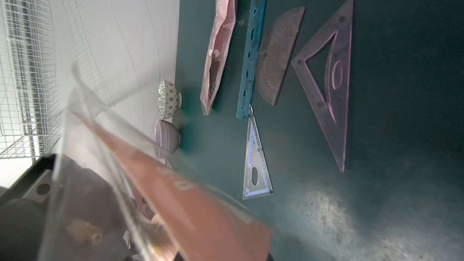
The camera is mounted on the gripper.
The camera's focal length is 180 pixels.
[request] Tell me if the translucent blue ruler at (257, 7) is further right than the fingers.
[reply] yes
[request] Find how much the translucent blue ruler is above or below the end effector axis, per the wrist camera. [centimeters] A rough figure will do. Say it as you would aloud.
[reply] twelve centimetres up
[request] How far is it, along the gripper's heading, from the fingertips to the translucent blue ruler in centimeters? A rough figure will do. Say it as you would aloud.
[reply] twenty-three centimetres
